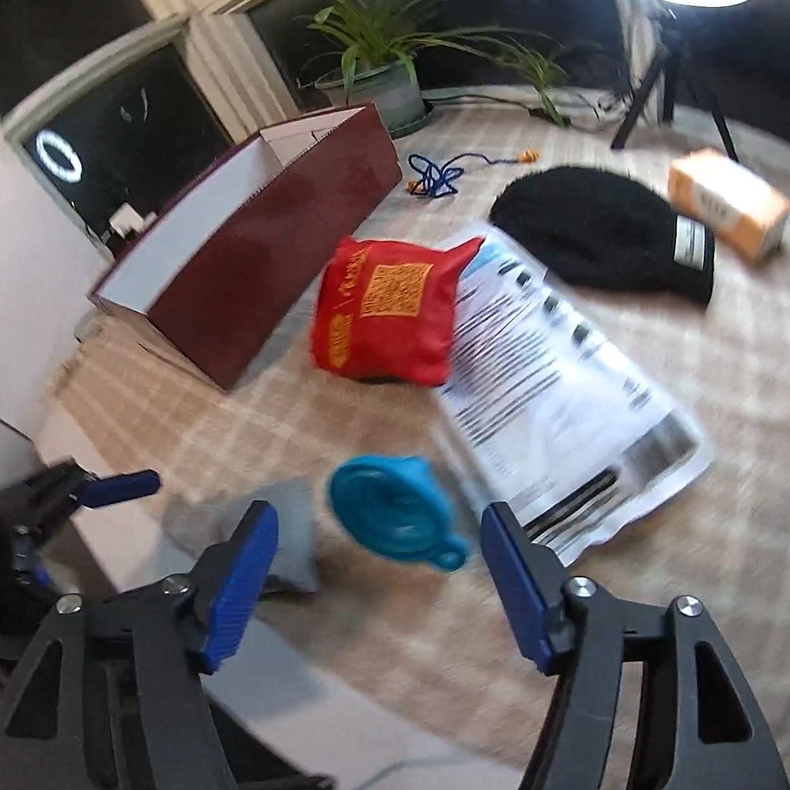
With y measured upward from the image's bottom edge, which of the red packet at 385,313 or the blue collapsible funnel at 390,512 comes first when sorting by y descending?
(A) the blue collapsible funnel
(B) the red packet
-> B
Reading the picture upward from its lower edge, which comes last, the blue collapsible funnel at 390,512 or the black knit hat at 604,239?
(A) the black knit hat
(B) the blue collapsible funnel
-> A
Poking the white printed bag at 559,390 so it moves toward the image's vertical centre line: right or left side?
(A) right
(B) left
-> A
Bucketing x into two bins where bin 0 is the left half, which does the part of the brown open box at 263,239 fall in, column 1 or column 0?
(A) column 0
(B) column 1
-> A
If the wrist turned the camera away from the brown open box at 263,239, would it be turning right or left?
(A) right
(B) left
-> A
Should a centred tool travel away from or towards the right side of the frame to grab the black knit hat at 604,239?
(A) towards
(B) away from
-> A
